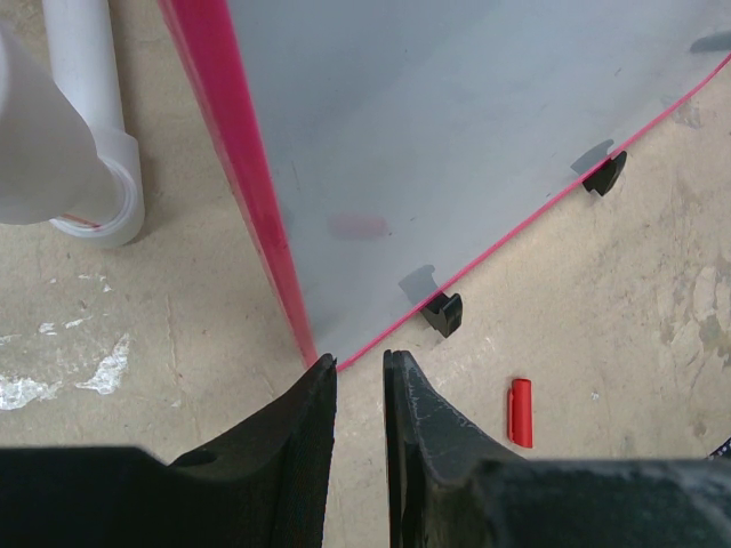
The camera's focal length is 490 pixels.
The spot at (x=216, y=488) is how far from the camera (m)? 0.044 m
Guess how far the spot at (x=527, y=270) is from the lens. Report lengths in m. 0.311 m
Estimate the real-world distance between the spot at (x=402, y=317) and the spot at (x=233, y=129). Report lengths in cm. 20.2 cm
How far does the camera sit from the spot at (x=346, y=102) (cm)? 8.7 cm
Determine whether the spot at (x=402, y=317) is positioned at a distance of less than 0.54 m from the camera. yep
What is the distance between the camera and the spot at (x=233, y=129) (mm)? 71 mm
